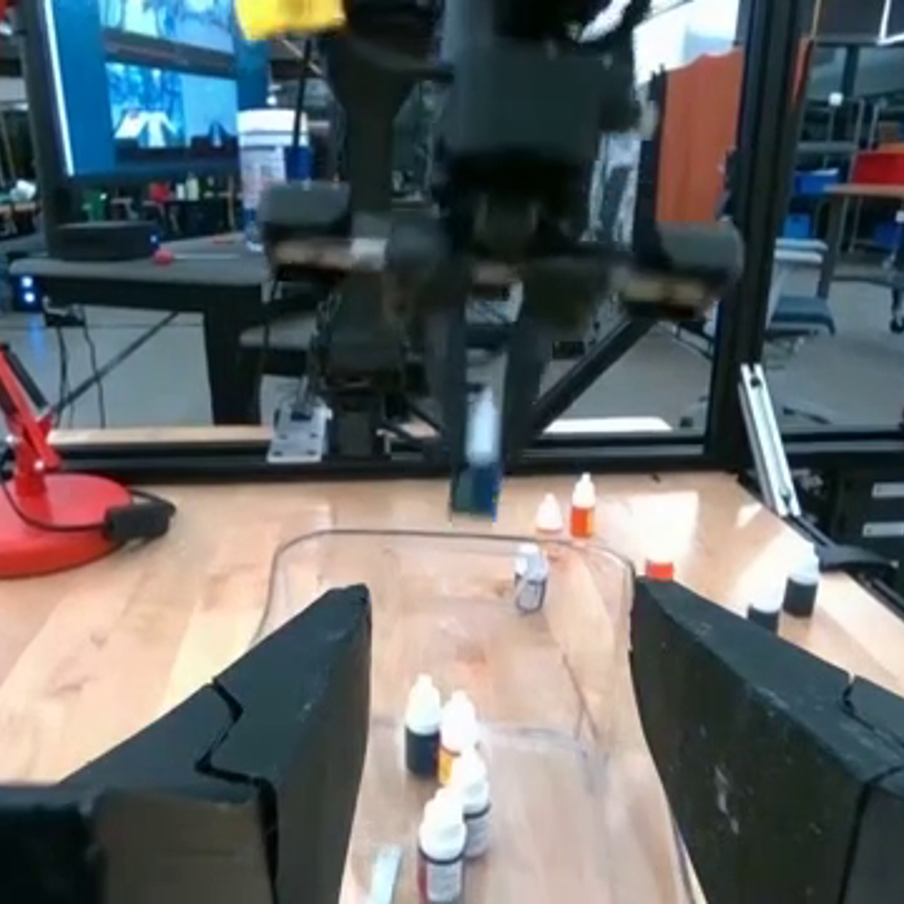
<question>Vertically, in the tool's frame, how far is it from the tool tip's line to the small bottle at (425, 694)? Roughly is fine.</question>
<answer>A correction of 19cm down.</answer>
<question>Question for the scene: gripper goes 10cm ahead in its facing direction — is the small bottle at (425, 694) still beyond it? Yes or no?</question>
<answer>yes</answer>
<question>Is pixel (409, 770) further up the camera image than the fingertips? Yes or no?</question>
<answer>No.</answer>
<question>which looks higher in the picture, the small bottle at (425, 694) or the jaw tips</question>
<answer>In the picture, the jaw tips appear higher than the small bottle at (425, 694).</answer>
